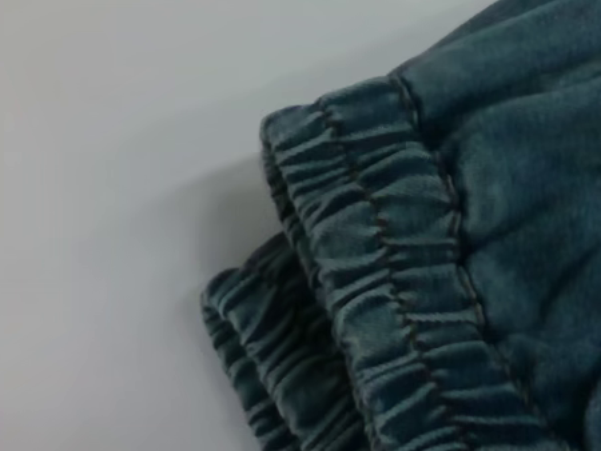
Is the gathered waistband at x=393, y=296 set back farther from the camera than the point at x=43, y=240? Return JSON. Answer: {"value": false}
